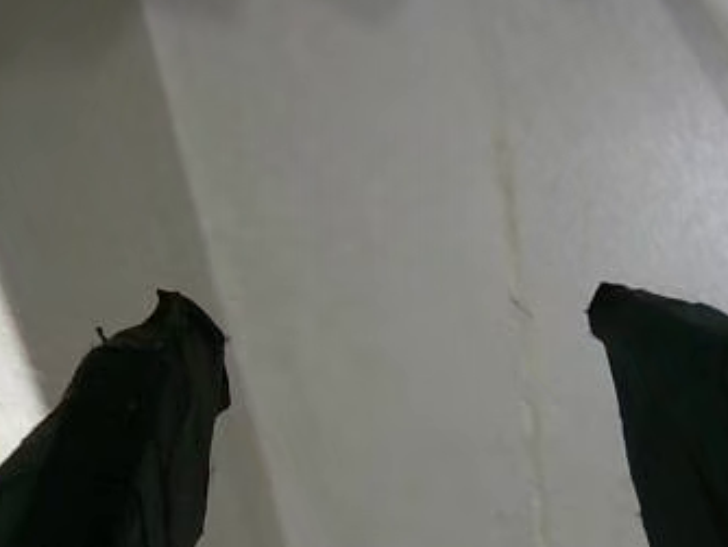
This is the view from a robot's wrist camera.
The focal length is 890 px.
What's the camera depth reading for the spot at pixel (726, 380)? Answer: 7.7 cm
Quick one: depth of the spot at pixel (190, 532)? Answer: 9.4 cm
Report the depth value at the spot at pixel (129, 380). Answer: 8.5 cm
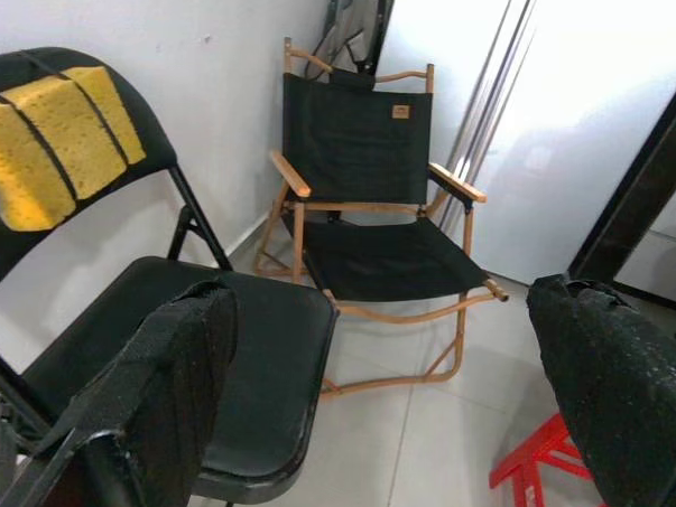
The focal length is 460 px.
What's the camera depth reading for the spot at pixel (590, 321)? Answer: 8.0 cm
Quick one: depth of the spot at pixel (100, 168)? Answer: 55.5 cm
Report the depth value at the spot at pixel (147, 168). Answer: 68.7 cm
